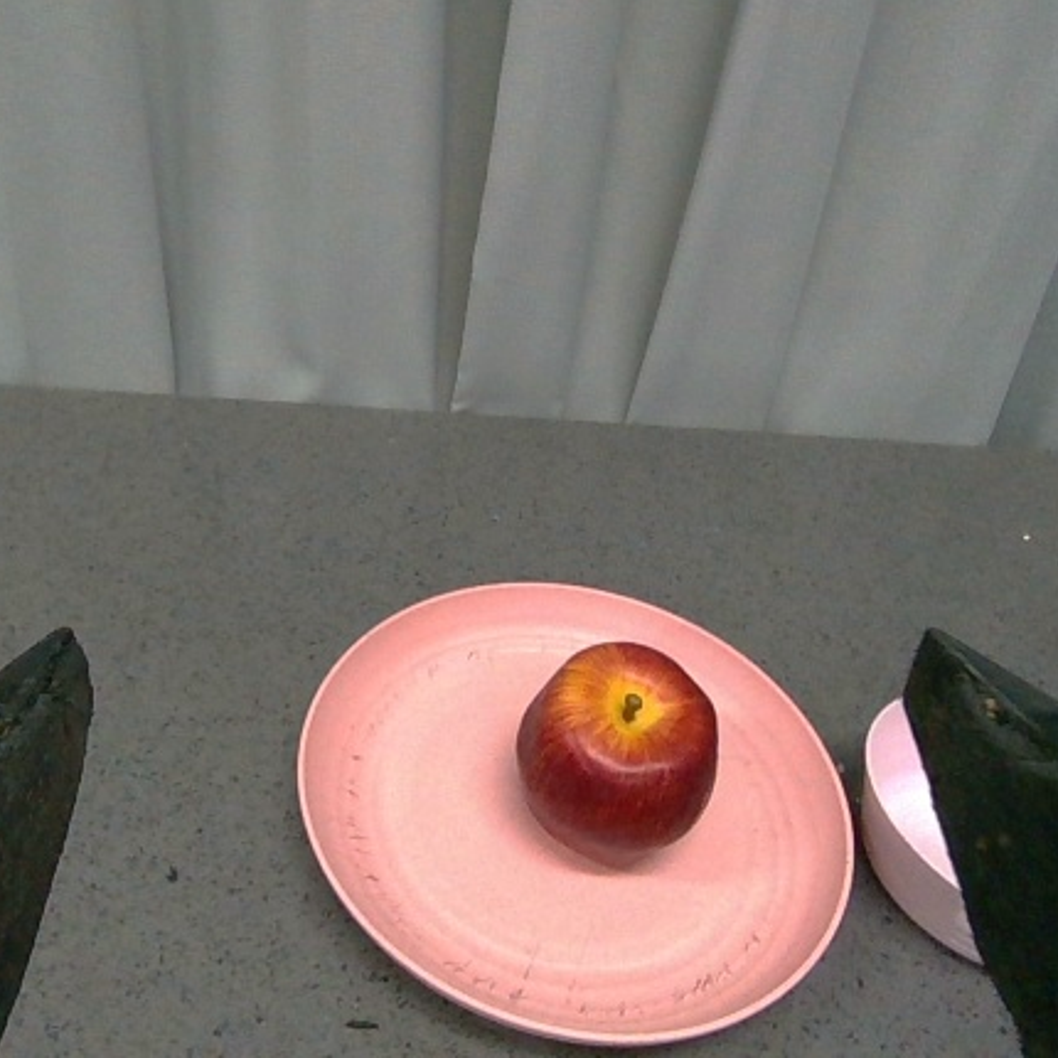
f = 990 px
> Which border of the image, left or right, is farther from the bowl at x=904, y=842?
a. left
b. right
a
> If you faced the camera, which of your ears, right or left, would be farther from the bowl at x=904, y=842?
a. right
b. left
a
